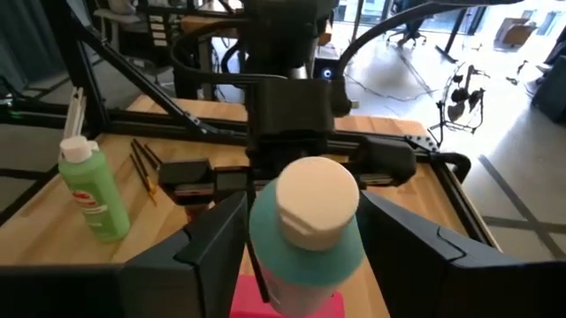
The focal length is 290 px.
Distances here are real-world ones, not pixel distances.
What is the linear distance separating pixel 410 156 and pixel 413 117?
2.596 meters

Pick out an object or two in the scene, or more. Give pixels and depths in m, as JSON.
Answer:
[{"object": "white cap", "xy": [317, 199], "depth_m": 0.091}]

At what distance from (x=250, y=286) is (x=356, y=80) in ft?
10.225

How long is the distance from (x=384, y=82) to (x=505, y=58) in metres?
2.134

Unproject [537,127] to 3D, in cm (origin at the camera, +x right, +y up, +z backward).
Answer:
(229.9, 26.2, -255.9)

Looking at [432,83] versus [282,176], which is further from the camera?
[432,83]

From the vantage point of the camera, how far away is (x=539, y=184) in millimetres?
1925

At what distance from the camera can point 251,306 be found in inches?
12.49

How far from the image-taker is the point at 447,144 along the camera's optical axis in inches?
89.19

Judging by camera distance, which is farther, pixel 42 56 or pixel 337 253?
pixel 42 56

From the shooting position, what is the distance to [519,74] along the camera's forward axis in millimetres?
3530

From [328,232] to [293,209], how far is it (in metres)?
0.013

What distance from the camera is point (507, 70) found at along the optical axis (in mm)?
3574

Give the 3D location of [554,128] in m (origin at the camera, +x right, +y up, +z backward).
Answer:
(2.450, 0.253, -2.561)

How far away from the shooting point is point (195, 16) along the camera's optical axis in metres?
1.538

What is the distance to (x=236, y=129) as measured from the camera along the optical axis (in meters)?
0.645

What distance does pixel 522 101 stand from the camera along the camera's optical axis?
299.7 centimetres

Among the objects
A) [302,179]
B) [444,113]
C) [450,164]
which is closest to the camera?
[302,179]
